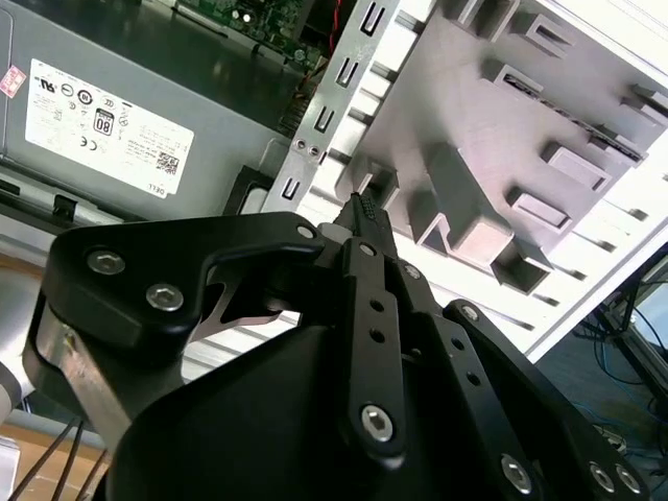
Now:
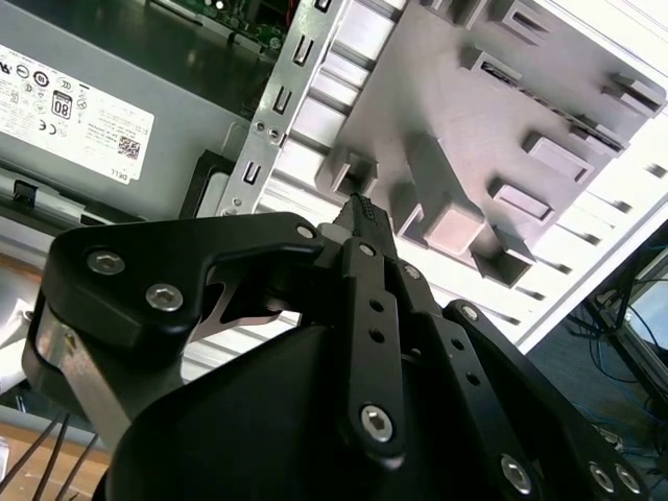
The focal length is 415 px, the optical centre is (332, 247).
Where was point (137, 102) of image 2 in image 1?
[178, 120]
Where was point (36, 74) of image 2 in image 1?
[80, 93]
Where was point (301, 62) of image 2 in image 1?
[344, 83]
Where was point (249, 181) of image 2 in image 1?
[288, 196]
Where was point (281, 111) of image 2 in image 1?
[322, 129]
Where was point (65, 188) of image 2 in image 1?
[103, 202]
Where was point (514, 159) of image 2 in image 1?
[532, 168]
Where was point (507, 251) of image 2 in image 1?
[525, 258]
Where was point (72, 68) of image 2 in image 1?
[115, 86]
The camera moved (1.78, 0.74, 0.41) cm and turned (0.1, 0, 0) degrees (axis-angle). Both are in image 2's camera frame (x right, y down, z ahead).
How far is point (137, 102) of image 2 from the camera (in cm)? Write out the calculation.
Same point in image 1: (178, 120)
Lens distortion: small
Corrected for the turn = (178, 120) rotated by (-0.1, 0, 0) degrees = (178, 121)
Parallax in x = 178 - 137 = 41 px
Pixels from centre = 178 - 332 = -154 px
Depth = (focal length × move right - pixels from centre × move ahead) / parallax = (415 × 1.78 - (-154) × 0.41) / 41 = (738.7 - (-63.14)) / 41 = 801.84 / 41 = 19.6 cm
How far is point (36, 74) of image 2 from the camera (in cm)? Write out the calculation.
Same point in image 1: (80, 93)
Lens distortion: small
Corrected for the turn = (80, 93) rotated by (-0.1, 0, 0) degrees = (80, 94)
Parallax in x = 80 - 36 = 44 px
Pixels from centre = 80 - 332 = -252 px
Depth = (focal length × move right - pixels from centre × move ahead) / parallax = (415 × 1.78 - (-252) × 0.41) / 44 = (738.7 - (-103.32)) / 44 = 842.02 / 44 = 19.1 cm
